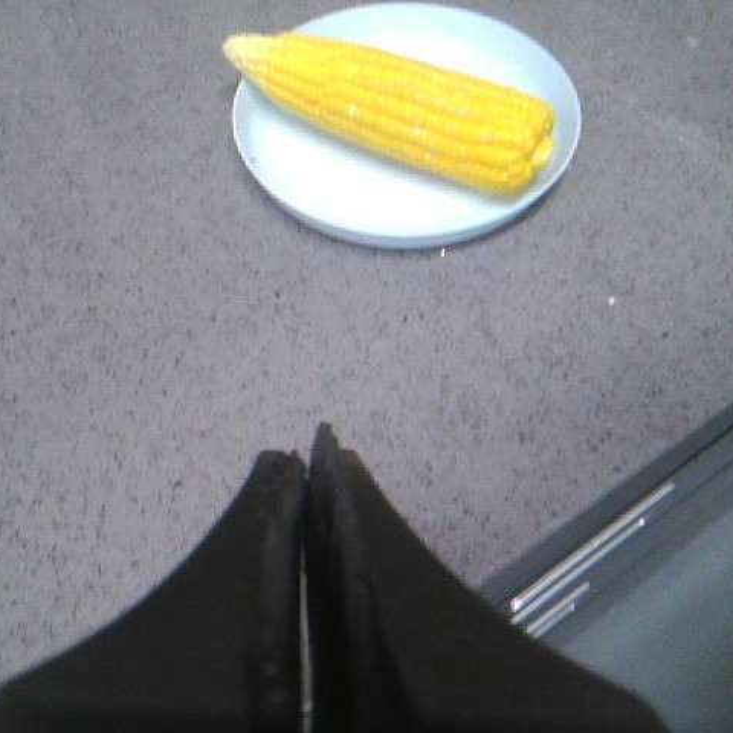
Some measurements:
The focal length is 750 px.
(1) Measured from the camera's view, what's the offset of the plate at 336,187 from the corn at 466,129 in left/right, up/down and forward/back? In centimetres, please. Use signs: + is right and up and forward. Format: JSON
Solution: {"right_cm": -6.0, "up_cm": -2.1, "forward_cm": 3.5}
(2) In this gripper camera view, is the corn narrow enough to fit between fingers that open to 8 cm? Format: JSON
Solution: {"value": true}
